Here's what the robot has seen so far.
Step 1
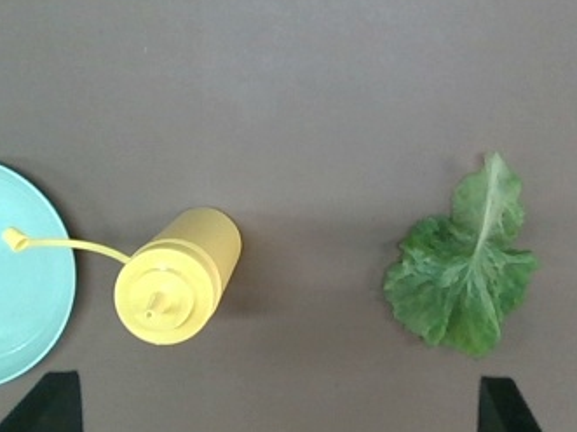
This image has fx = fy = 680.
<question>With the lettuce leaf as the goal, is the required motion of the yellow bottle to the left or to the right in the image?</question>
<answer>right</answer>
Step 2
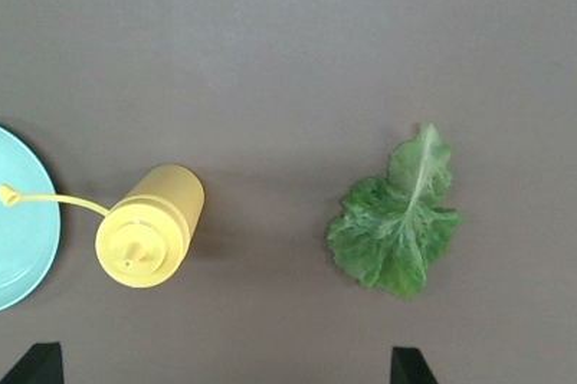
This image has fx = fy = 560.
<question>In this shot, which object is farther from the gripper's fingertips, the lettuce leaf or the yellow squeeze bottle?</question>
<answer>lettuce leaf</answer>
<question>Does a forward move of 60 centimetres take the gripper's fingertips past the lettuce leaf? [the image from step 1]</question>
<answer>yes</answer>
